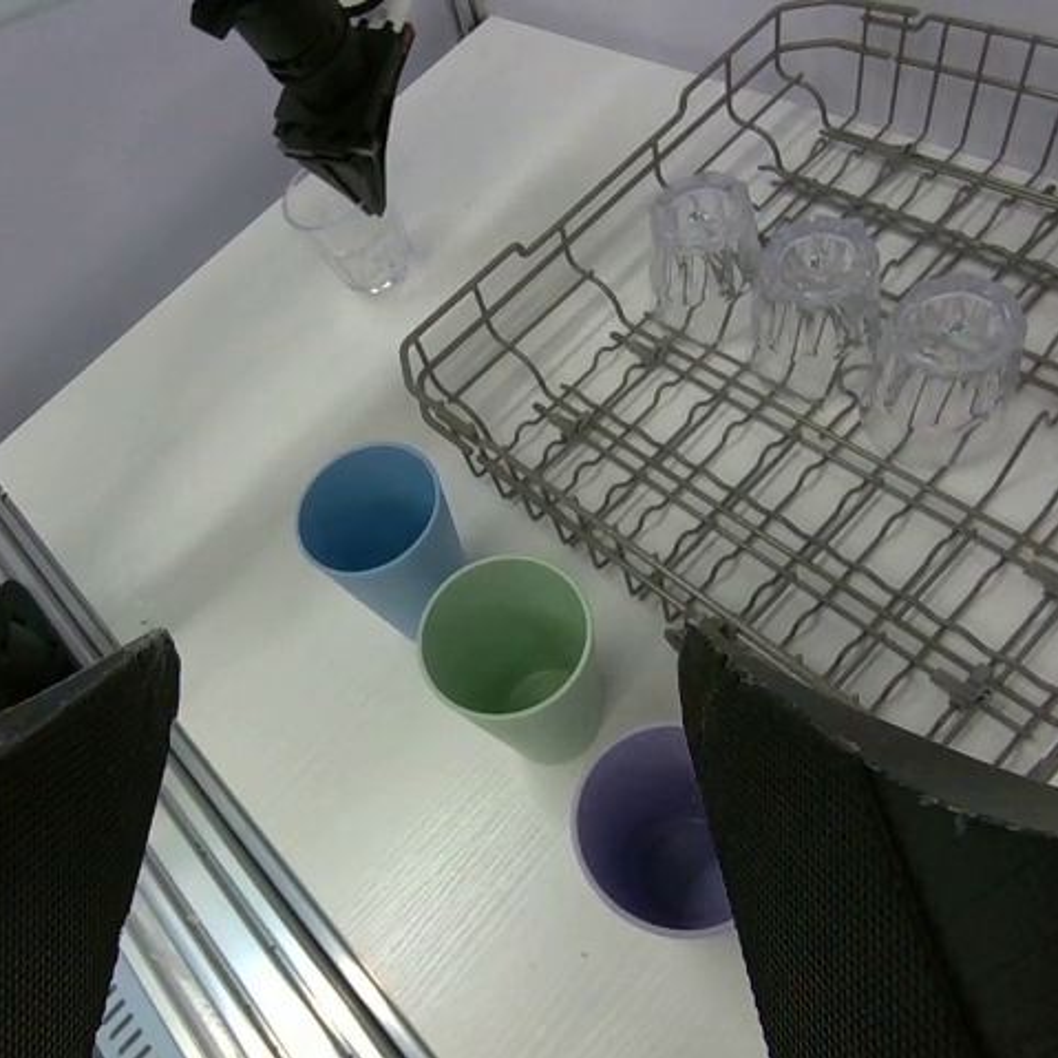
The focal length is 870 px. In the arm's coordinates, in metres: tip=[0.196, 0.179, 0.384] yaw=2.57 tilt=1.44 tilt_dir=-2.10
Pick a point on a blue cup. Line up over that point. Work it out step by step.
Blue cup: pixel (374, 513)
Where the gripper would land: (607, 896)
Gap right in the picture ≈ -0.123 m
Gap up in the picture ≈ 0.236 m
Picture right, in the arm's axes = (cos(yaw), sin(yaw)) = (cos(2.57), sin(2.57)) = (-0.841, 0.541)
Picture up, in the arm's axes = (-sin(yaw), cos(yaw)) = (-0.541, -0.841)
Move = gap right × picture right + gap up × picture up = -0.123 × (-0.841, 0.541) + 0.236 × (-0.541, -0.841) = (-0.024, -0.265) m
New position = tip + move = (0.196, 0.179) + (-0.024, -0.265) = (0.172, -0.086) m
Length of the move = √((-0.024)² + (-0.265)²) = 0.266 m
Lined up before the move (within 0.02 m)? 0.266 ≥ 0.02, so no
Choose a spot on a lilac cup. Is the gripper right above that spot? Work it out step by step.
Lilac cup: pixel (643, 840)
Where the gripper would land: (607, 896)
Gap right in the picture ≈ 0.010 m
Gap up in the picture ≈ 0.045 m
Picture right, in the arm's axes = (cos(yaw), sin(yaw)) = (cos(2.57), sin(2.57)) = (-0.841, 0.541)
Picture up, in the arm's axes = (-sin(yaw), cos(yaw)) = (-0.541, -0.841)
Move = gap right × picture right + gap up × picture up = 0.010 × (-0.841, 0.541) + 0.045 × (-0.541, -0.841) = (-0.033, -0.032) m
New position = tip + move = (0.196, 0.179) + (-0.033, -0.032) = (0.163, 0.147) m
Length of the move = √((-0.033)² + (-0.032)²) = 0.046 m
Lined up (within 0.02 m)? 0.046 ≥ 0.02, so no
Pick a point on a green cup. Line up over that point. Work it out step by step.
Green cup: pixel (506, 628)
Where the gripper would land: (607, 896)
Gap right in the picture ≈ -0.046 m
Gap up in the picture ≈ 0.151 m
Picture right, in the arm's axes = (cos(yaw), sin(yaw)) = (cos(2.57), sin(2.57)) = (-0.841, 0.541)
Picture up, in the arm's axes = (-sin(yaw), cos(yaw)) = (-0.541, -0.841)
Move = gap right × picture right + gap up × picture up = -0.046 × (-0.841, 0.541) + 0.151 × (-0.541, -0.841) = (-0.043, -0.152) m
New position = tip + move = (0.196, 0.179) + (-0.043, -0.152) = (0.153, 0.027) m
Length of the move = √((-0.043)² + (-0.152)²) = 0.158 m
Lined up before the move (within 0.02 m)? 0.158 ≥ 0.02, so no
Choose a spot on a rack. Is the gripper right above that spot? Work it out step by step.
Rack: pixel (961, 597)
Where the gripper would land: (607, 896)
Gap right in the picture ≈ 0.202 m
Gap up in the picture ≈ 0.165 m
Picture right, in the arm's axes = (cos(yaw), sin(yaw)) = (cos(2.57), sin(2.57)) = (-0.841, 0.541)
Picture up, in the arm's axes = (-sin(yaw), cos(yaw)) = (-0.541, -0.841)
Move = gap right × picture right + gap up × picture up = 0.202 × (-0.841, 0.541) + 0.165 × (-0.541, -0.841) = (-0.259, -0.029) m
New position = tip + move = (0.196, 0.179) + (-0.259, -0.029) = (-0.063, 0.150) m
Length of the move = √((-0.259)² + (-0.029)²) = 0.261 m
Lined up (within 0.02 m)? 0.261 ≥ 0.02, so no
